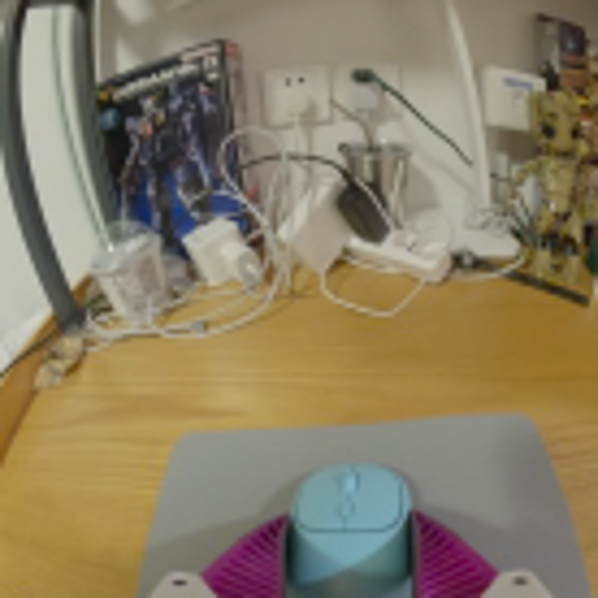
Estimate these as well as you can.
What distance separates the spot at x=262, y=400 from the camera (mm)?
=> about 288 mm
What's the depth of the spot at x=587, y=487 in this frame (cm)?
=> about 16.9 cm
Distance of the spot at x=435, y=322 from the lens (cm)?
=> about 34.0 cm
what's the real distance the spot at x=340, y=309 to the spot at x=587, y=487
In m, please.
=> about 0.276 m
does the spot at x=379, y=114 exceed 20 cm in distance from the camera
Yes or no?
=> yes
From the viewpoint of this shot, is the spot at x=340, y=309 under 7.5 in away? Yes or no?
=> no
